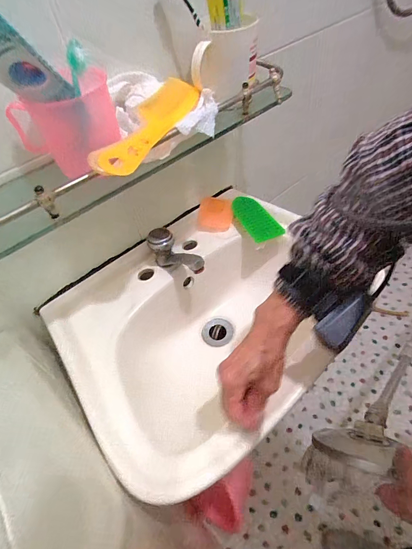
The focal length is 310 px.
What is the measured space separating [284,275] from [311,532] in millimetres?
910

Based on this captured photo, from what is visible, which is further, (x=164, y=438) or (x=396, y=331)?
(x=396, y=331)

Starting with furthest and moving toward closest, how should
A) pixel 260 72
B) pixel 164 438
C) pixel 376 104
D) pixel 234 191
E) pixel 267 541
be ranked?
1. pixel 376 104
2. pixel 267 541
3. pixel 234 191
4. pixel 260 72
5. pixel 164 438

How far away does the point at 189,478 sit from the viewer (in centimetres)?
33.9

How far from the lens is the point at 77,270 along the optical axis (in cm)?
55.6

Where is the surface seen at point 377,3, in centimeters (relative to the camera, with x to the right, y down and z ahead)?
(37.1, -58.6, 66.9)

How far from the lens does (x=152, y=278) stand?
1.794 ft

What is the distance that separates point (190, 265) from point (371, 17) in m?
0.698

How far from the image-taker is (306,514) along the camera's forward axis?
0.889 metres

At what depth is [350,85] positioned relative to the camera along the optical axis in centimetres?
84.1

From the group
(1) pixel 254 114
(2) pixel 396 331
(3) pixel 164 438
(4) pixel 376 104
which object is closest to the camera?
(3) pixel 164 438

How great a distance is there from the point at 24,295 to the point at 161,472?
13.42 inches

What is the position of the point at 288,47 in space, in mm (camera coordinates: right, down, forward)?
(159, -437, 599)

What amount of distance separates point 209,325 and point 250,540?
70.2cm

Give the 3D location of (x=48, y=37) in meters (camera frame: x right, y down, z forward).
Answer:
(-0.229, -0.343, 0.450)

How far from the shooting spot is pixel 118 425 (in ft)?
1.284

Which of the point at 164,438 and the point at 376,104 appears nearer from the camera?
the point at 164,438

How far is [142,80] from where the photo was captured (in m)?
0.408

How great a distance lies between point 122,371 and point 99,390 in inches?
1.71

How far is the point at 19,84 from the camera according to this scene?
295 mm

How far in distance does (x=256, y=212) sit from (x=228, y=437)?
0.396 m

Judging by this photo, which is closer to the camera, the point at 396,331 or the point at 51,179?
the point at 51,179

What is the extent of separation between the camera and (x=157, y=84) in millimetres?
419
